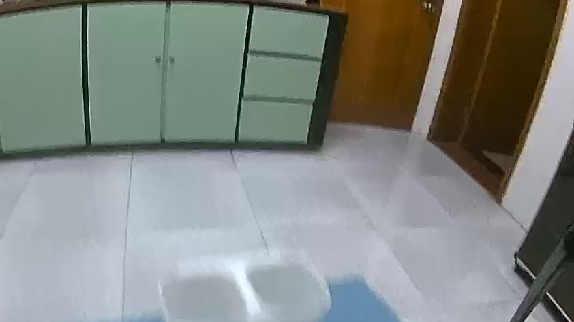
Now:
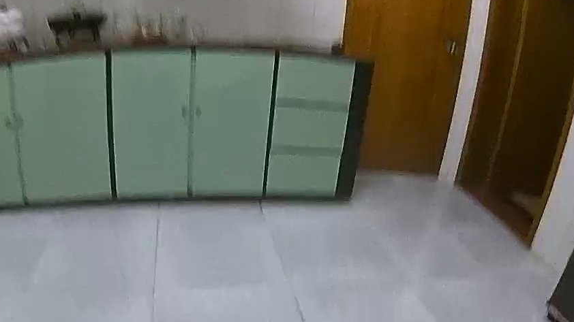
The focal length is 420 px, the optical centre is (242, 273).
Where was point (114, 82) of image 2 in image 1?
[90, 32]
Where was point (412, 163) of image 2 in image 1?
[384, 115]
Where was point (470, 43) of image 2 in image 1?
[447, 4]
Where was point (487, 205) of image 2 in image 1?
[459, 160]
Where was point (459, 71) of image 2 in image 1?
[435, 29]
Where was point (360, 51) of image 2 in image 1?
[336, 6]
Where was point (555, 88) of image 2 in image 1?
[533, 52]
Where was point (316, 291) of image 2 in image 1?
[285, 234]
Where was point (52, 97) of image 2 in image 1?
[28, 49]
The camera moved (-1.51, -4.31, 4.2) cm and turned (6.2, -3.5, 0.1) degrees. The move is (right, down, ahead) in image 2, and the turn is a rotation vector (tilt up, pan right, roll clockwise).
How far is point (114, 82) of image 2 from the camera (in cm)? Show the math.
Same point in image 1: (90, 32)
Lens distortion: too large to triangulate
Depth by eye ≈ 164.8 cm
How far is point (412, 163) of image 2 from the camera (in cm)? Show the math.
Same point in image 1: (384, 115)
Lens distortion: too large to triangulate
Depth by eye ≈ 269.7 cm
